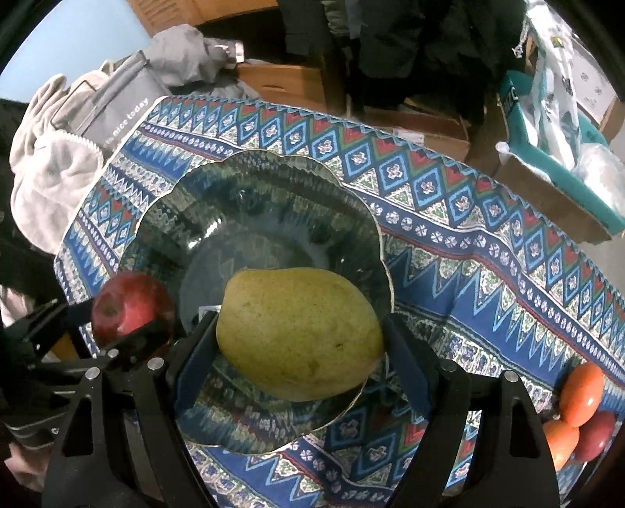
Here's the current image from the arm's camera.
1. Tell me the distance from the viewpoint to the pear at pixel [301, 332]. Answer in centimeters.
8.4 centimeters
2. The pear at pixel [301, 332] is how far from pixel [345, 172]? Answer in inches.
6.7 inches
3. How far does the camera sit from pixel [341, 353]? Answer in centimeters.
8.5 centimeters
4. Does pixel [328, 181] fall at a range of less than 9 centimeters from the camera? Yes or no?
no
